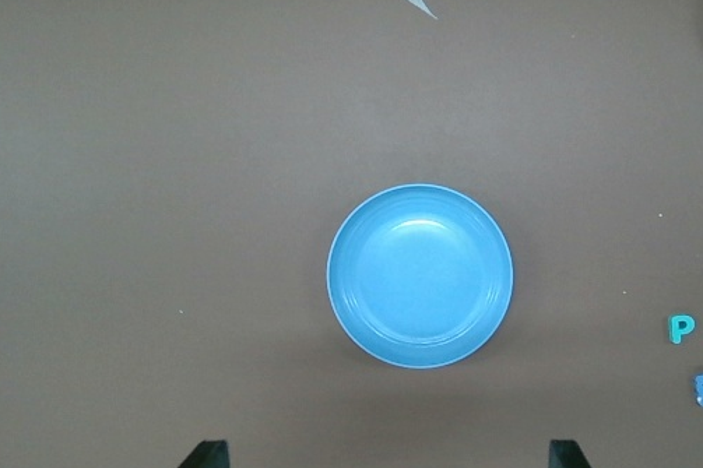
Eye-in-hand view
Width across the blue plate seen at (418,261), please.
roughly 0.196 meters

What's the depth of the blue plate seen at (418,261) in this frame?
roughly 0.591 meters

